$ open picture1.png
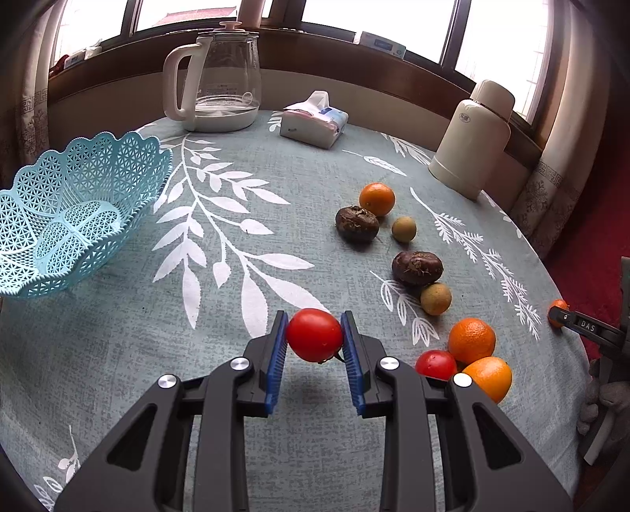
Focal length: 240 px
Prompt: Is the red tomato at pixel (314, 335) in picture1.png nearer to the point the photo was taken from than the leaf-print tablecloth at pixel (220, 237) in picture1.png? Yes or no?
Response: Yes

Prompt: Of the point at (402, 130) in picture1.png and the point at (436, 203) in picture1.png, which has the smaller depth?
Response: The point at (436, 203) in picture1.png

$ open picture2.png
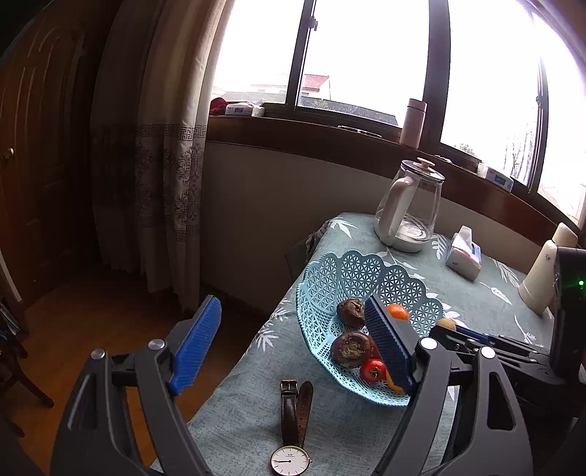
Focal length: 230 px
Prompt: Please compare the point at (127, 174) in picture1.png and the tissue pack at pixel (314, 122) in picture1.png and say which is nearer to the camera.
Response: The point at (127, 174) in picture1.png

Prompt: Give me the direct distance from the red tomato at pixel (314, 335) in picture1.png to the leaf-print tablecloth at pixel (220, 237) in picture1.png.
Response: 12.4 centimetres

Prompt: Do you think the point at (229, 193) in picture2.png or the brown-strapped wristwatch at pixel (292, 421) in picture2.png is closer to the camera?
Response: The brown-strapped wristwatch at pixel (292, 421) in picture2.png

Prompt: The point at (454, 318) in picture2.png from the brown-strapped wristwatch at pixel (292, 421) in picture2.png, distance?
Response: 31.9 centimetres

